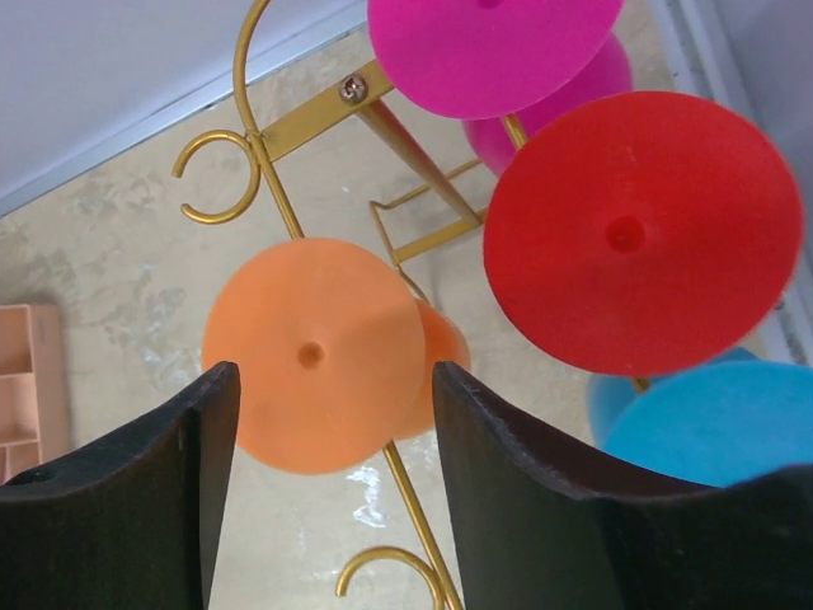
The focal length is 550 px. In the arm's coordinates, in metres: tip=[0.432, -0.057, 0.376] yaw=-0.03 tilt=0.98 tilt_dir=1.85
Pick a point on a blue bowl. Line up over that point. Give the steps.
Blue bowl: pixel (737, 420)
Spot straight below the gripper: (367, 364)
Gap right in the image ≈ 0.097 m
Gap up in the image ≈ -0.011 m
Image right, in the arm's axes = (cos(yaw), sin(yaw)) = (cos(-0.03), sin(-0.03)) = (1.000, -0.030)
Image up, in the arm's axes = (-sin(yaw), cos(yaw)) = (0.030, 1.000)
Move = gap right × image right + gap up × image up = 0.097 × (1.000, -0.030) + (-0.011) × (0.030, 1.000) = (0.097, -0.014) m
Target = tip + move = (0.432, -0.057) + (0.097, -0.014) = (0.529, -0.071) m
Distance to move = √(0.097² + (-0.014)²) = 0.098 m
Lined up before the move (within 0.02 m)? 0.098 ≥ 0.02, so no
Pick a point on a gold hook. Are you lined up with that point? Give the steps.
Gold hook: pixel (235, 212)
Spot straight below the gripper: (367, 364)
Gap right in the image ≈ -0.051 m
Gap up in the image ≈ 0.052 m
Image right, in the arm's axes = (cos(yaw), sin(yaw)) = (cos(-0.03), sin(-0.03)) = (1.000, -0.030)
Image up, in the arm's axes = (-sin(yaw), cos(yaw)) = (0.030, 1.000)
Move = gap right × image right + gap up × image up = -0.051 × (1.000, -0.030) + 0.052 × (0.030, 1.000) = (-0.049, 0.054) m
Target = tip + move = (0.432, -0.057) + (-0.049, 0.054) = (0.383, -0.003) m
Distance to move = √((-0.049)² + 0.054²) = 0.073 m
Lined up (within 0.02 m)? 0.073 ≥ 0.02, so no
